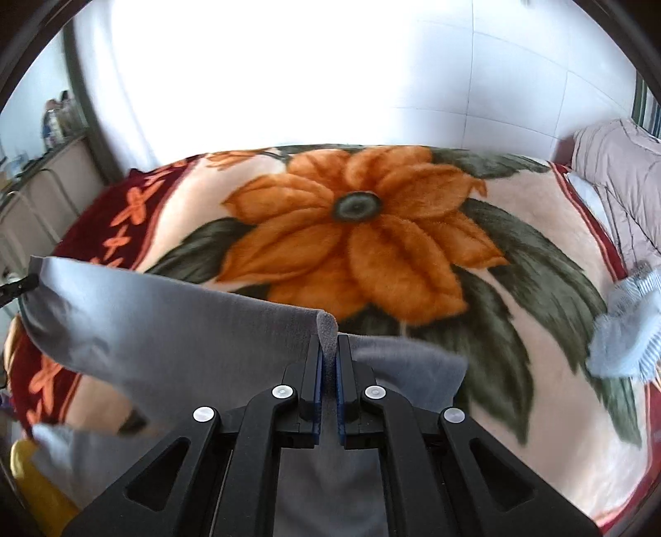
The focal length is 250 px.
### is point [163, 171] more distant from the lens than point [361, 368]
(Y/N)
Y.

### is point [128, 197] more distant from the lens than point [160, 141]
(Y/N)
N.

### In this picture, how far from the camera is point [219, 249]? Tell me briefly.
I'd estimate 395mm.

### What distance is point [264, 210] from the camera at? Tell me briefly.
440mm or so.

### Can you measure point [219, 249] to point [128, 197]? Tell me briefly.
It's about 444mm.

